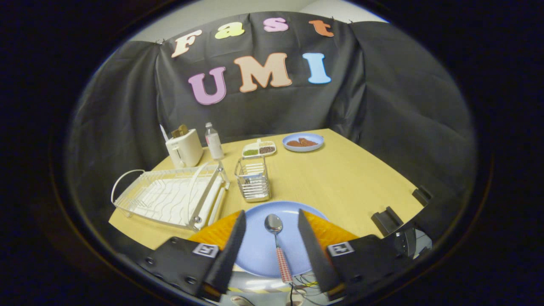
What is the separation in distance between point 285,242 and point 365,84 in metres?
1.24

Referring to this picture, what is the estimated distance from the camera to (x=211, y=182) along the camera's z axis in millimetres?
333

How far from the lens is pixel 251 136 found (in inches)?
38.73

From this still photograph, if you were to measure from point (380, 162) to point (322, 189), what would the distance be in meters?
0.30

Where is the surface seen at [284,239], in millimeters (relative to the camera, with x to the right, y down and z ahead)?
(21, 192, 240)

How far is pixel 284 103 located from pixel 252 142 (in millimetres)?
393

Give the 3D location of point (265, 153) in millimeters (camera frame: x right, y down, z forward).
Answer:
(-36, -26, 613)

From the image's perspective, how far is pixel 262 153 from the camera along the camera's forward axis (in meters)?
0.62

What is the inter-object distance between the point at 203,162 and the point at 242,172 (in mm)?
378

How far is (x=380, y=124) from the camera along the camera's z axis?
0.76 meters

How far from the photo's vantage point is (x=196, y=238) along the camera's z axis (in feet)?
0.25

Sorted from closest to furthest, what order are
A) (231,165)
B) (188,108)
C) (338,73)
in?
(231,165) < (338,73) < (188,108)

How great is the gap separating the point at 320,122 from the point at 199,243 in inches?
39.18

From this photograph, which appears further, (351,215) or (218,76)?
(218,76)

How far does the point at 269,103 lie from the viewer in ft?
2.87

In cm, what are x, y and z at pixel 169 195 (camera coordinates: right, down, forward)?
(-38.9, 15.8, 39.3)

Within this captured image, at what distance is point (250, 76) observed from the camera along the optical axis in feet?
2.55

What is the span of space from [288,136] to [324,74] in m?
0.63

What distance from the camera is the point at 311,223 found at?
0.356 ft

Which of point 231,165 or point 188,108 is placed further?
point 188,108

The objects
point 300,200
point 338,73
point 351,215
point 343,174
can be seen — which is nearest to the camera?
point 351,215

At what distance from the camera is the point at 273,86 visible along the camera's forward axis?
0.82 meters

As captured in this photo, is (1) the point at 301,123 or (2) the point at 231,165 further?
(1) the point at 301,123
